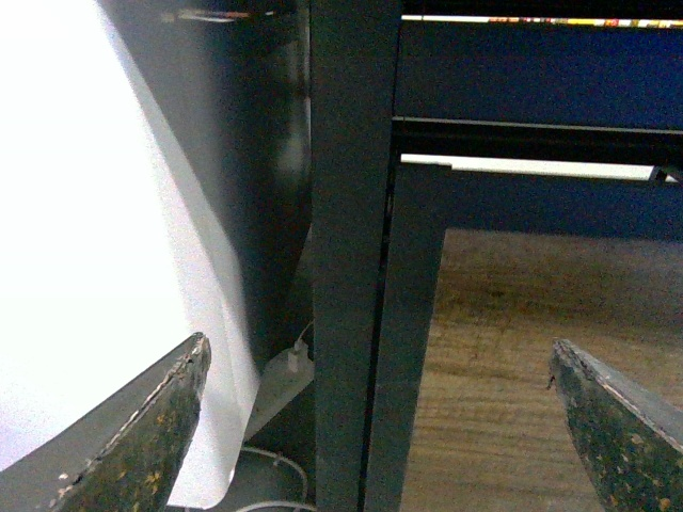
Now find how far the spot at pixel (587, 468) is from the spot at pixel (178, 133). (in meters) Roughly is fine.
About 0.22 m, straight-line.
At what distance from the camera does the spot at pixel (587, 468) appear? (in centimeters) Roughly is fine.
Its depth is about 9 cm.
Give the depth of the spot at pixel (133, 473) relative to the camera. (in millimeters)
I'd estimate 71 mm.
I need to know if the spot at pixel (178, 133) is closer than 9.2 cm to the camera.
No
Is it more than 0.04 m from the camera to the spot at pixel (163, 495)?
Yes
